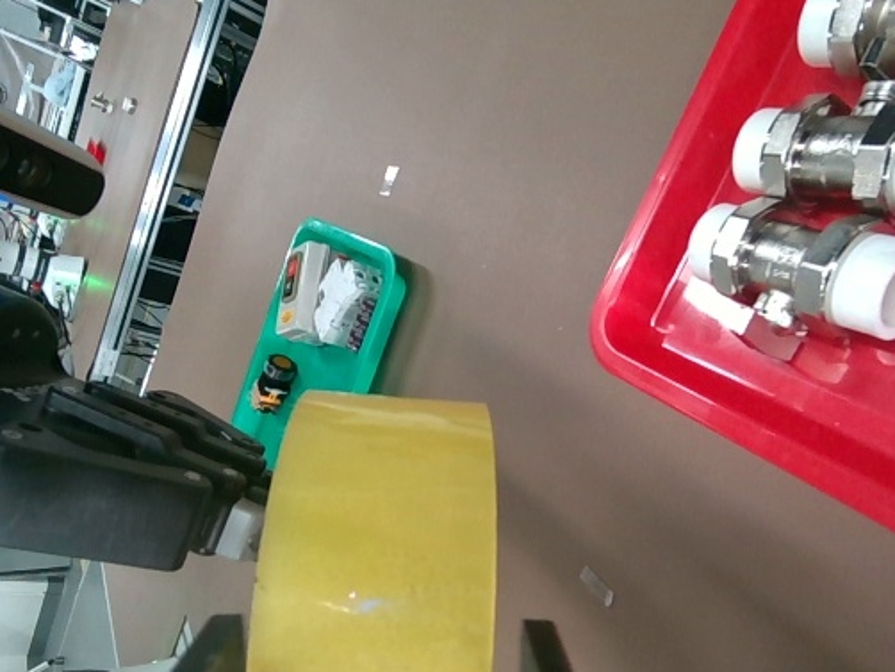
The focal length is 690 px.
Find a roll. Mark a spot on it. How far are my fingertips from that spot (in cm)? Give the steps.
Where the fingertips would meet: pixel (385, 651), depth ≈ 16.4 cm
Roll: pixel (373, 558), depth ≈ 14.6 cm
Forward = object depth − fingertip depth = 14.6 − 16.4 = -1.8 cm
Right of the fingertips ≈ -0.1 cm
Down from the fingertips ≈ -2.6 cm
Distance = √(forward² + right² + down²) = √((-1.8)² + (-0.1)² + (-2.6)²) = 3.2 cm
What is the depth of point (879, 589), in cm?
29.3
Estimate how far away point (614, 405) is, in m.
0.429
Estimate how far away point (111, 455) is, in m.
0.199
